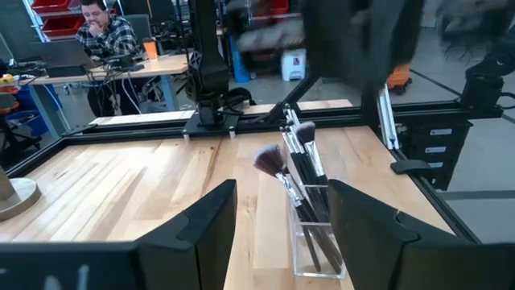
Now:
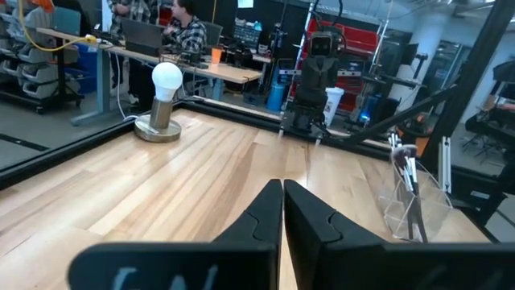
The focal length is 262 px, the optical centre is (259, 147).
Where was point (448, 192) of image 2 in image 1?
[395, 148]
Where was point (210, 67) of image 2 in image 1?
[147, 65]
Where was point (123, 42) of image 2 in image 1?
[45, 70]
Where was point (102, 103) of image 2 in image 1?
hidden
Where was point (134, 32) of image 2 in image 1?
[51, 55]
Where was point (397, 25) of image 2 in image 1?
out of view
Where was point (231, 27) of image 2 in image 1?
[171, 9]
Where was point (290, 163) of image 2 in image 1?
[182, 184]
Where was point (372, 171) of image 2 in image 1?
hidden
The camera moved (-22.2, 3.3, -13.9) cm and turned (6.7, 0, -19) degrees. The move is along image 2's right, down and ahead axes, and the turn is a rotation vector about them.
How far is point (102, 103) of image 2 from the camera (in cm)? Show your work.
Match in image 1: hidden, so can't triangulate
Depth ≈ 259.0 cm
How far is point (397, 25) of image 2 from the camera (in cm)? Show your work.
Match in image 1: out of view, so can't triangulate
Depth ≈ 372.5 cm
